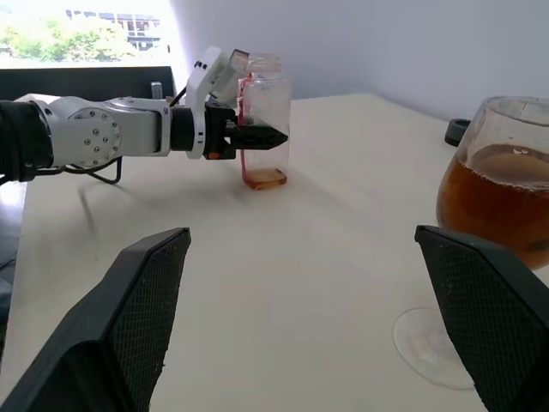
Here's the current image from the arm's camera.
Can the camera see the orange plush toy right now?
no
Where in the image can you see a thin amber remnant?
x=264, y=179
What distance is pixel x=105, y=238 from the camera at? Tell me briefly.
Close to 14.2 inches.
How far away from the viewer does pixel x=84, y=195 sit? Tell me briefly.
Its depth is about 16.7 inches.
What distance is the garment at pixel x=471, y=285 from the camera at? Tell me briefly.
No garment in view, so I can't say.
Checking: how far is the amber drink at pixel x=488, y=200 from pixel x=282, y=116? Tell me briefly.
Somewhere around 10.3 inches.
